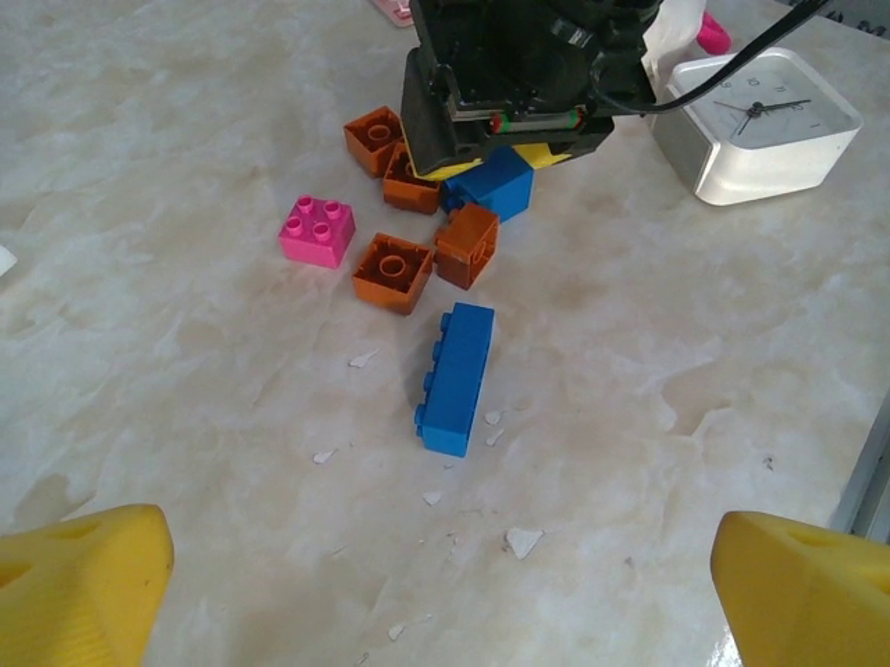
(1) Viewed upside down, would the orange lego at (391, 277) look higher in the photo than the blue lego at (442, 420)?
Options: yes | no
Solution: no
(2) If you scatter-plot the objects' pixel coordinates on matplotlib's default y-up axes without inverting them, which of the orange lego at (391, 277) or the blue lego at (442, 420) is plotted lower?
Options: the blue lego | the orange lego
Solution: the orange lego
